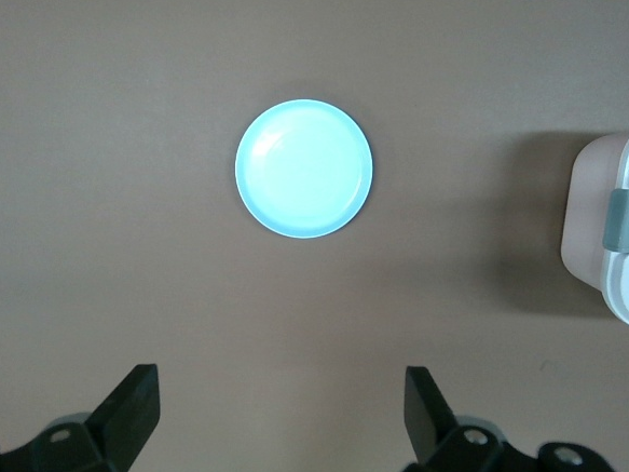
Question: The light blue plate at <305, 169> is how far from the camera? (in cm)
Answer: 57.5 cm.

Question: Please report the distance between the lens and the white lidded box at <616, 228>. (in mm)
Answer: 431 mm.

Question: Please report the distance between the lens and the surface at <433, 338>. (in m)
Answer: 0.617 m.

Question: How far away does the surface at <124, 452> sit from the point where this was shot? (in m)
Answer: 0.124 m.

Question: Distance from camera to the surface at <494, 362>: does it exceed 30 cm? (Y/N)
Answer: Y.

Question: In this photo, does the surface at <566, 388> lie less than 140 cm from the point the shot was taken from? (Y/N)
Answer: Y.

